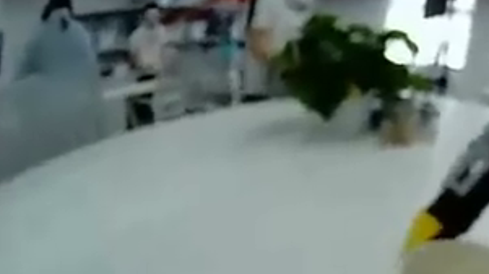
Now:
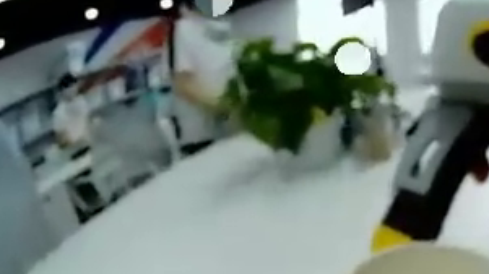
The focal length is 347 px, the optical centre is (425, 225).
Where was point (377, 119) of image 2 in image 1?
[407, 110]
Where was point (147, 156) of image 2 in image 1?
[208, 96]
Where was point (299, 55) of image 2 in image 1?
[352, 36]
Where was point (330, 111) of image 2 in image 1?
[365, 90]
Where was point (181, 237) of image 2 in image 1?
[207, 157]
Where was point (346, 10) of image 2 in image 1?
[426, 13]
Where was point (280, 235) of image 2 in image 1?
[283, 174]
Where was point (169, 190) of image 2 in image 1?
[214, 124]
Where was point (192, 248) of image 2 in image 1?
[212, 166]
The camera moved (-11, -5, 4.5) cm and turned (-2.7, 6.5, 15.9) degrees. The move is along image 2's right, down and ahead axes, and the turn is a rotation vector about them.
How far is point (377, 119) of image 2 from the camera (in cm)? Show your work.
Match in image 1: (407, 110)
Lens distortion: too large to triangulate
Estimated depth ≈ 71.3 cm
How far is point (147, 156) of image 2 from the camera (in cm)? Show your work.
Match in image 1: (208, 96)
Lens distortion: too large to triangulate
Estimated depth ≈ 169.4 cm
